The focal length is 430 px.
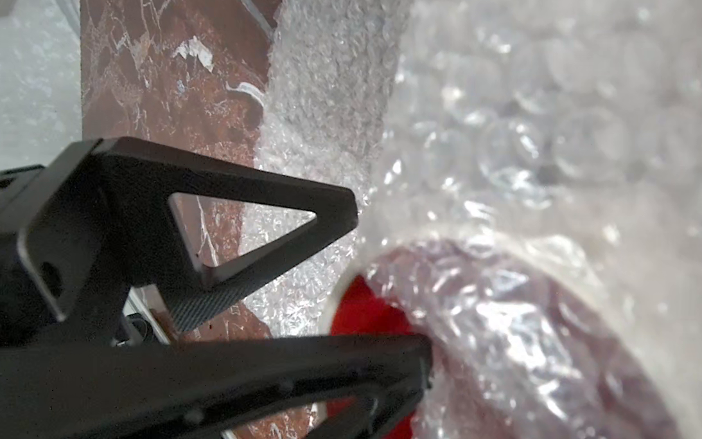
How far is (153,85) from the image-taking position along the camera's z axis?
363 mm

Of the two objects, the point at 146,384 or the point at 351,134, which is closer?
the point at 146,384

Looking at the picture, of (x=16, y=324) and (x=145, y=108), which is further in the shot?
(x=145, y=108)

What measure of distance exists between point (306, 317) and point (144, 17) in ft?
0.825

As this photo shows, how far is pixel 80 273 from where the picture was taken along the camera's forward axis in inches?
4.87

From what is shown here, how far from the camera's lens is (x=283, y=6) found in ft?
0.764

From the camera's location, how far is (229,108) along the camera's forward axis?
0.286 m

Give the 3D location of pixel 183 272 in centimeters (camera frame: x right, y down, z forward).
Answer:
(-5.5, 1.7, 16.1)

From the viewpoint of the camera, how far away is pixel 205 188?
0.501 ft

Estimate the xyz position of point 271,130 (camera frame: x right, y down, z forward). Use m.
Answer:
(-0.041, -0.046, 0.255)

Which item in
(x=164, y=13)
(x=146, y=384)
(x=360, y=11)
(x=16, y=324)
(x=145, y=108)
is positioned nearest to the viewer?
(x=146, y=384)

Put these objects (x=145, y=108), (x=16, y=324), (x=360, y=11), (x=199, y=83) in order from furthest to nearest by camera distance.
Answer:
1. (x=145, y=108)
2. (x=199, y=83)
3. (x=360, y=11)
4. (x=16, y=324)

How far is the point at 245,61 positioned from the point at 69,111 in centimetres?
39.0

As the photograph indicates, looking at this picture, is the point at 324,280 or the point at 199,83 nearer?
the point at 324,280

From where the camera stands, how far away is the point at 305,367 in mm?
82

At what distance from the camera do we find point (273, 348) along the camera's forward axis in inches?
3.28

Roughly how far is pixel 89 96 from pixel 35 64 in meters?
0.097

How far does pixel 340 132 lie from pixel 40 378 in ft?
0.521

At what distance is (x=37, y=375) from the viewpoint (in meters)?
0.072

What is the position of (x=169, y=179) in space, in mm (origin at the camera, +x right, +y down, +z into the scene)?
(-54, -12, 150)

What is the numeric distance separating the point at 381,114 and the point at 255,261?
77 millimetres

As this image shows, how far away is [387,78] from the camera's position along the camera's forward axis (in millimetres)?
185
